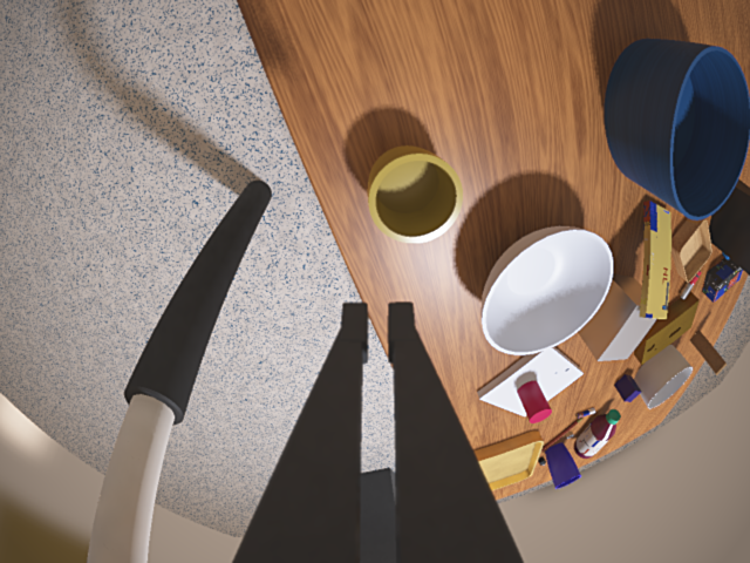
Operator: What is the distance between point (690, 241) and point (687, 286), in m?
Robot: 0.085
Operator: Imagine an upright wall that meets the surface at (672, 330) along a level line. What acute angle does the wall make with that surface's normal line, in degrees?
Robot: 0
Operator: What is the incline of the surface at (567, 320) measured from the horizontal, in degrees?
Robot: 68
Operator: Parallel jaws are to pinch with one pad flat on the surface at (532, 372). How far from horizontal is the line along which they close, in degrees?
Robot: 90
